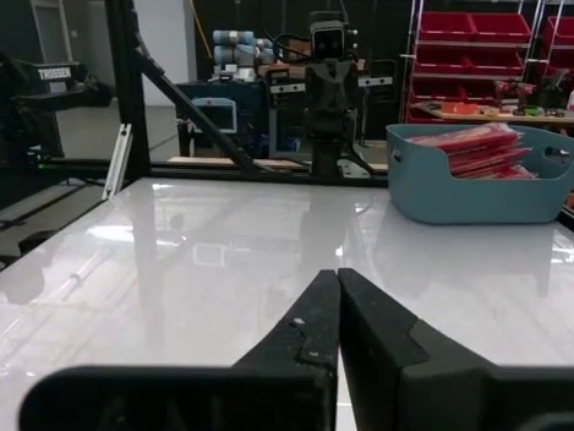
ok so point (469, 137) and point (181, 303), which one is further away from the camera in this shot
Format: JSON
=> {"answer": "point (469, 137)"}
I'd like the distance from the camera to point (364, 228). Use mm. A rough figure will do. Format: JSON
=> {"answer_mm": 559}
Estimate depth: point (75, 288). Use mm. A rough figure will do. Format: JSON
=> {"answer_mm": 407}
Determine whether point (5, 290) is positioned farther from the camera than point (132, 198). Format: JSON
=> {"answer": false}
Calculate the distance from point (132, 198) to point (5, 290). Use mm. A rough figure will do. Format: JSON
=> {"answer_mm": 277}
